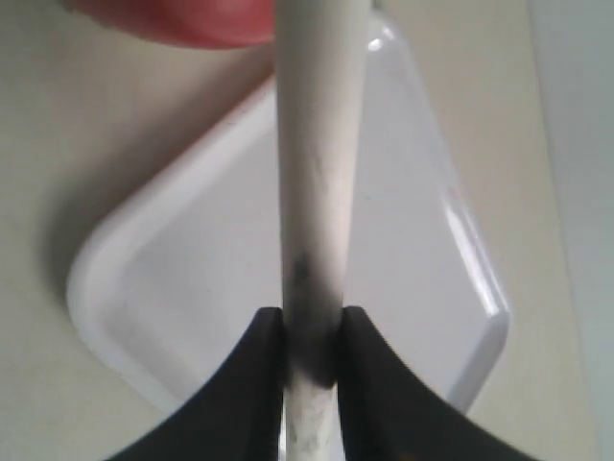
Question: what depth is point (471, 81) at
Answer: 30.5 centimetres

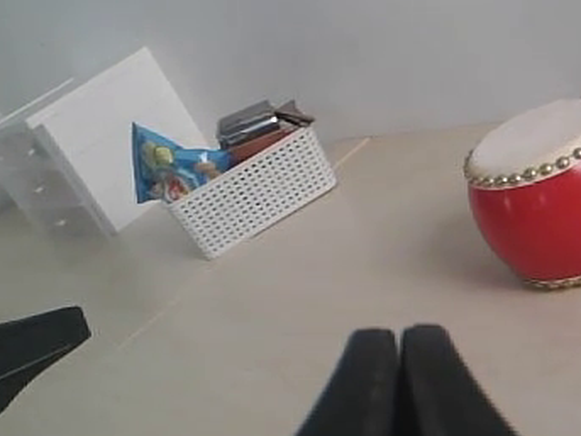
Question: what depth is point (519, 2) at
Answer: 85.5 centimetres

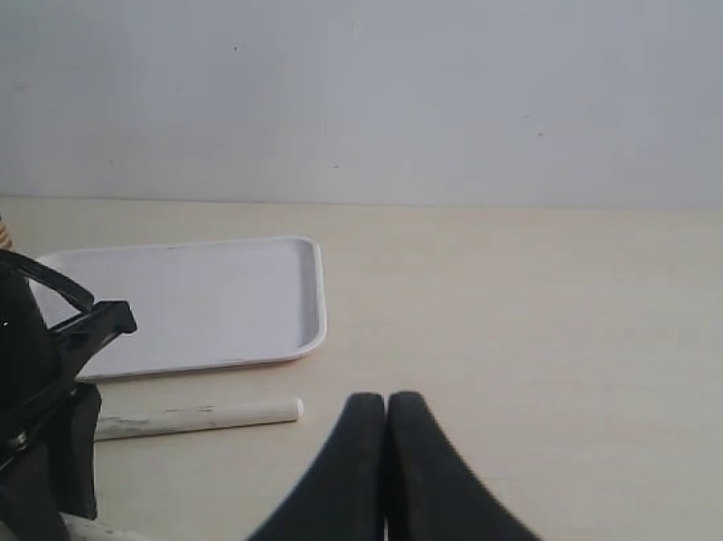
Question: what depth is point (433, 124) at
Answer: 65.4 centimetres

